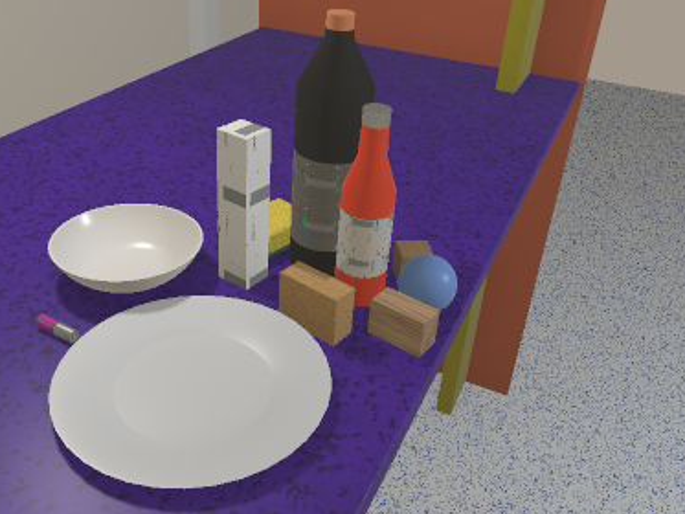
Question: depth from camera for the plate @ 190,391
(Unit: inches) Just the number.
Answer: 26.9

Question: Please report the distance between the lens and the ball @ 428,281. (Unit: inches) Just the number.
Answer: 30.9

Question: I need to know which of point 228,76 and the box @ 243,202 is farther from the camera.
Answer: point 228,76

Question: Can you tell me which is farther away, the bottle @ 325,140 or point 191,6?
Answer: point 191,6

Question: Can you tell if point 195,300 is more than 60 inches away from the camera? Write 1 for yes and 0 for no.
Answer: 0

